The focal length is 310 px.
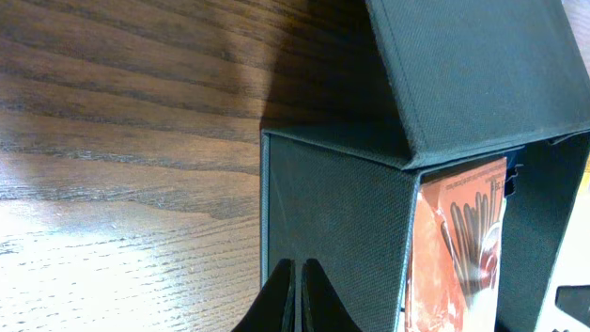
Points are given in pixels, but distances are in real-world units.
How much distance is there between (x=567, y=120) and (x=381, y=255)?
0.407 ft

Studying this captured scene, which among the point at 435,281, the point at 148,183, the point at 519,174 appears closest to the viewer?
the point at 435,281

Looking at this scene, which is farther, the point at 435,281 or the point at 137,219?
the point at 137,219

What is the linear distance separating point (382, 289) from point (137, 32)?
4.63 inches

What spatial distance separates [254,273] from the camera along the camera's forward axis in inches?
6.26

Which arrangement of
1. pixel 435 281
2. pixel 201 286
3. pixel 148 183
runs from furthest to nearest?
pixel 201 286 → pixel 148 183 → pixel 435 281

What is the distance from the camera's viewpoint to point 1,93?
0.089m

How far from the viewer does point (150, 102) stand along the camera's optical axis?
0.112m

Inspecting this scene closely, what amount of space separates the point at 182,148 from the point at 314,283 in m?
0.078

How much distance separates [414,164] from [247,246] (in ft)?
0.329

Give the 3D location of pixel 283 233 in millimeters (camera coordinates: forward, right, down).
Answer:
(142, -5, 31)

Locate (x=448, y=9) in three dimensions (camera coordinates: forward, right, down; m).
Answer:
(0.101, 0.051, -0.052)

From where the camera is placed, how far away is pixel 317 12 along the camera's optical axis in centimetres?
14.3

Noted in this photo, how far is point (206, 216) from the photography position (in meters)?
0.135

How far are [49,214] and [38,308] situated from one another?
0.035 m

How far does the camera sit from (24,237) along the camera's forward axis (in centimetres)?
10.0

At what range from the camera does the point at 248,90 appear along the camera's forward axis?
13.2 cm

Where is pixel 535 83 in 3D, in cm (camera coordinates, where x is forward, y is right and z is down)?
(12.9, 10.3, -3.5)

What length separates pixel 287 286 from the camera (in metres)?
0.074

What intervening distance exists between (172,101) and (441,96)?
3.67 inches

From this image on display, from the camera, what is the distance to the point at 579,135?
193 mm

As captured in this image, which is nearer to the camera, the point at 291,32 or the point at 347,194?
the point at 347,194

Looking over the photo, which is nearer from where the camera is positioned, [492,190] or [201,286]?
[492,190]
